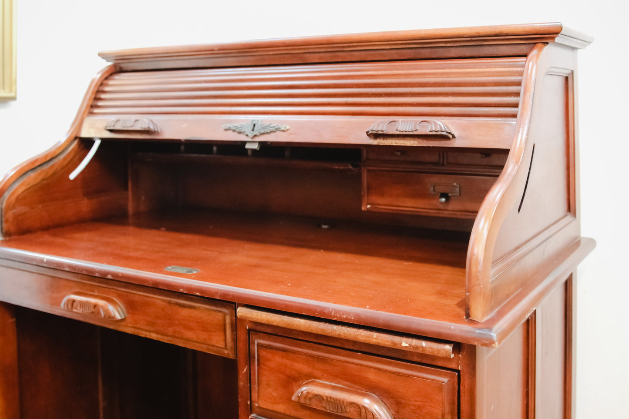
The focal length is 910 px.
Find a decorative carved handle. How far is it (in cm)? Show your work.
Position in the image: (409, 128)
Endpoints: (367, 129), (452, 130)
Apparent size = √((452 - 367)² + (130 - 129)²) = 85 px
Actual size ≈ 17.6 cm
Depth = focal length × actual size / apparent size = 910 × 17.6 / 85 = 188.4 cm
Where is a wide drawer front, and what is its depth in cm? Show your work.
Position in the image: (425, 192)
Endpoints: (364, 190), (486, 194)
Apparent size = √((486 - 364)² + (194 - 190)²) = 122 px
Actual size ≈ 28.4 cm
Depth = focal length × actual size / apparent size = 910 × 28.4 / 122 = 211.8 cm
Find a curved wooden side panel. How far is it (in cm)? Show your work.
Position in the image: (528, 188)
Endpoints: (485, 318), (568, 48)
Apparent size = √((568 - 485)² + (318 - 48)²) = 282 px
Actual size ≈ 56.6 cm
Depth = focal length × actual size / apparent size = 910 × 56.6 / 282 = 182.6 cm
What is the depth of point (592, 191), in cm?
230.0
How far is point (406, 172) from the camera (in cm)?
212.6
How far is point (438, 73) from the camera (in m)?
1.911
